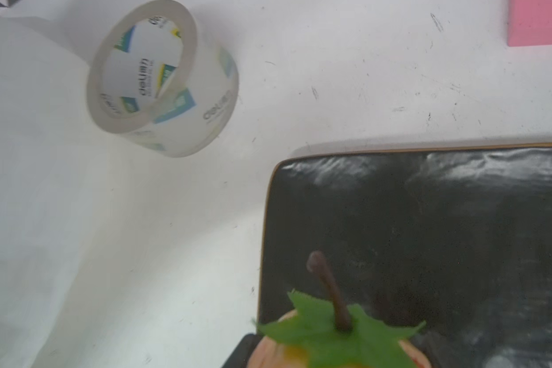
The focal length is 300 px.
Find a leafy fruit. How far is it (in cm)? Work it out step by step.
Pixel: (368, 346)
Opposite edges: (268, 323), (406, 353)
Span in the image = sqrt((406 - 268)^2 + (353 - 323)^2) = 141 px
Real span ≈ 3.6 cm
Depth = focal length * real span / span in the image = 300 * 3.6 / 141 = 7.7 cm
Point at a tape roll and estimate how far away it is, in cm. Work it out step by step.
Pixel: (159, 42)
Opposite edges: (109, 32), (211, 140)
Span in the image = sqrt((211 - 109)^2 + (140 - 32)^2) = 149 px
Real span ≈ 11.0 cm
Depth = focal length * real span / span in the image = 300 * 11.0 / 149 = 22.1 cm
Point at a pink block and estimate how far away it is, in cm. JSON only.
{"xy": [539, 20], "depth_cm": 17.5}
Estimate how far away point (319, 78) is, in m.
0.226
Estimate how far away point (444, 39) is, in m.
0.204
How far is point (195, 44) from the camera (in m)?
0.204
